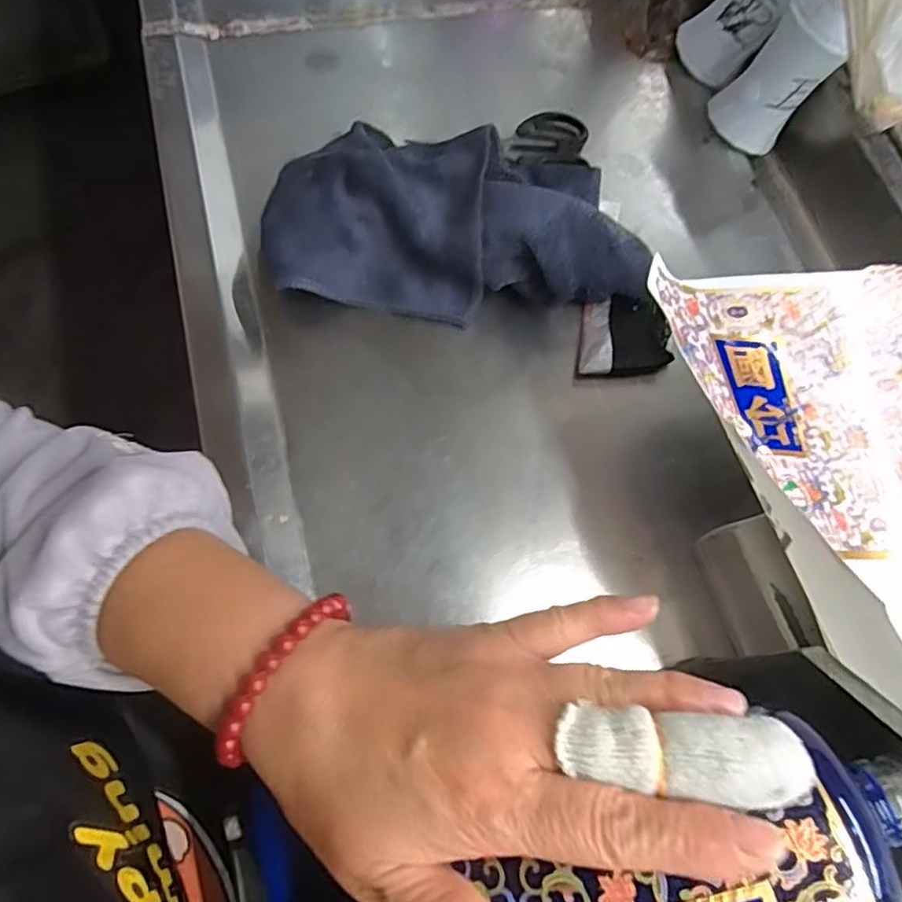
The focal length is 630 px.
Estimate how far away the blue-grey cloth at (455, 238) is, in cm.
39.5
